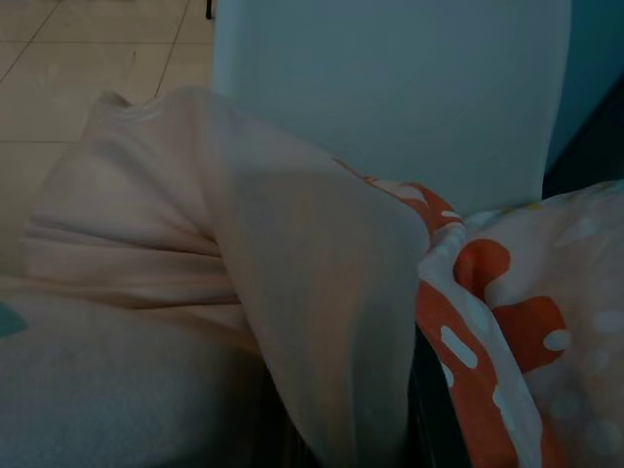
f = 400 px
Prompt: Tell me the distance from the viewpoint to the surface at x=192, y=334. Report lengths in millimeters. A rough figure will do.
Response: 78 mm.

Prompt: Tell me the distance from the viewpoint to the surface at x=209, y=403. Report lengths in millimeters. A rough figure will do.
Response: 71 mm.

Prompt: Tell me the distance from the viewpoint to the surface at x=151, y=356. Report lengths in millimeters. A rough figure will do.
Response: 73 mm.

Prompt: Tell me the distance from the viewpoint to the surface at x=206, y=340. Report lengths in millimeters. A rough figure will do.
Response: 76 mm.

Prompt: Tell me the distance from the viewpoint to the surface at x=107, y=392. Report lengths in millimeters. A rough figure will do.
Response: 68 mm.

